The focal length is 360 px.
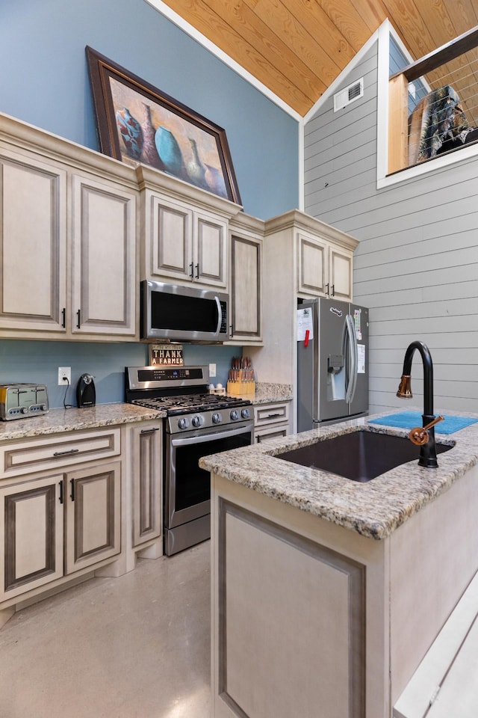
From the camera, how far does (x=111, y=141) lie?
2.45 metres

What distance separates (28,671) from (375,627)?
159 cm

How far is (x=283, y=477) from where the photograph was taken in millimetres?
948

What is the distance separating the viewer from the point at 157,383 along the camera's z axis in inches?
110

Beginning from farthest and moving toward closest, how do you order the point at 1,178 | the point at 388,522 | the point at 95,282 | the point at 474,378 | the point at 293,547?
the point at 474,378, the point at 95,282, the point at 1,178, the point at 293,547, the point at 388,522

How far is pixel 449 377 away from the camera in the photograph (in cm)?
304

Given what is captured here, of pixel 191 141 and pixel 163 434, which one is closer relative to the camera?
pixel 163 434

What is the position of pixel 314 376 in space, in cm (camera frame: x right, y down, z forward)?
(64, 15, 301)

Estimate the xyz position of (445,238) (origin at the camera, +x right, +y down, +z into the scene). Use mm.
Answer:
(1788, -1038, 3086)

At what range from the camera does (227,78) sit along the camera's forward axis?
3.46 metres

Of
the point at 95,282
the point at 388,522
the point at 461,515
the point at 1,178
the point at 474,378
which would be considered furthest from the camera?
the point at 474,378

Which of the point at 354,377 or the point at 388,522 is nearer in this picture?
the point at 388,522

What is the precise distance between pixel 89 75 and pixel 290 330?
2.37 metres

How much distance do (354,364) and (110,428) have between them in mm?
2210

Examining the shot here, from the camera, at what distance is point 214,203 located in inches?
111

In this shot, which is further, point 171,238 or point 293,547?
point 171,238

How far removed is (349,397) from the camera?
3273 millimetres

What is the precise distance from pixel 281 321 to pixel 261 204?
1.42 metres

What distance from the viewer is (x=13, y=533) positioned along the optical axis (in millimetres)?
1690

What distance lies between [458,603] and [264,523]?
617 millimetres

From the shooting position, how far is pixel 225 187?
3246 mm

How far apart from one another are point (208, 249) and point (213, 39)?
6.93ft

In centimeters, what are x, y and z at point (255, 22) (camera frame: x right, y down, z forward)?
(14, -300, 318)
